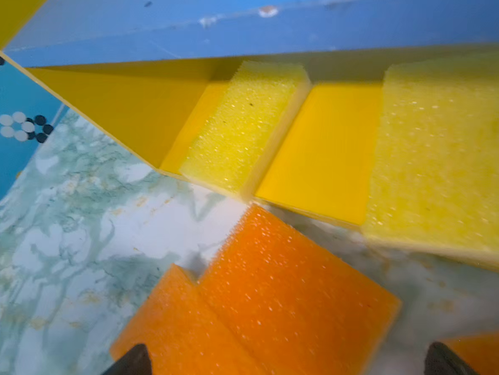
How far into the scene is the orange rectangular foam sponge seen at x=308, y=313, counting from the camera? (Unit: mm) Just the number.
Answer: 156
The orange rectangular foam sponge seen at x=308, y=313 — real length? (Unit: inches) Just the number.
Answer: 4.3
